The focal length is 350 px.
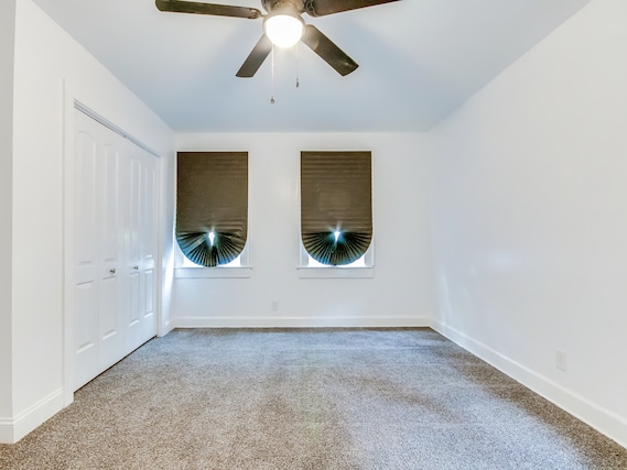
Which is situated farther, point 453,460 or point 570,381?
point 570,381

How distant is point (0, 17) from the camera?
70.9 inches

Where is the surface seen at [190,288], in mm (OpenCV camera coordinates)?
(-1544, 673, 4324)

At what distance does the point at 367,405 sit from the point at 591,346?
1.35m

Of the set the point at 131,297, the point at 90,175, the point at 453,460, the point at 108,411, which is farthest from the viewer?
the point at 131,297

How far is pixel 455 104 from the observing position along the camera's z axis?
3.53m

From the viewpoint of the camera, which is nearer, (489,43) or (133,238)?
(489,43)

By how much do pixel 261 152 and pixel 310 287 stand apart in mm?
1810

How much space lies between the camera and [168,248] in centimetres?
410

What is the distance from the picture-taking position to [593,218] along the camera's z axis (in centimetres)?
208

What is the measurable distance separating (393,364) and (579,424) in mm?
1290

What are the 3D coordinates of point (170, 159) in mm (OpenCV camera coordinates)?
(-1755, -929, 4225)

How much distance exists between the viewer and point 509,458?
5.79ft

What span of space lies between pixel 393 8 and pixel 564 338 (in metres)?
2.28

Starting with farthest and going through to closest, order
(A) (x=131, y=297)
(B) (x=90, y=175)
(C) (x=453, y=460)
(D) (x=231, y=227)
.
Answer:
(D) (x=231, y=227), (A) (x=131, y=297), (B) (x=90, y=175), (C) (x=453, y=460)

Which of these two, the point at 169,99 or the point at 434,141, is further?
the point at 434,141

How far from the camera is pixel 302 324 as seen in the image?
4365 millimetres

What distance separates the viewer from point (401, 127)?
426 cm

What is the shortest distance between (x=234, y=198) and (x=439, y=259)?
2562 millimetres

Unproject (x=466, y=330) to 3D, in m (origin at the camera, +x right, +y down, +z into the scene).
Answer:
(1.50, 0.95, 3.53)

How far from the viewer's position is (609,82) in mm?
1978

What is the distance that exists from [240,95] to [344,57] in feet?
4.82

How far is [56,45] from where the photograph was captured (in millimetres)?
2145
